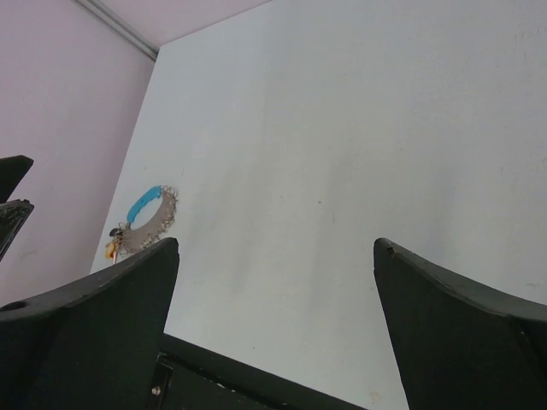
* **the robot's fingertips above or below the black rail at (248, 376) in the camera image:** above
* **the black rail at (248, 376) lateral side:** left
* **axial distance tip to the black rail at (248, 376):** 3cm
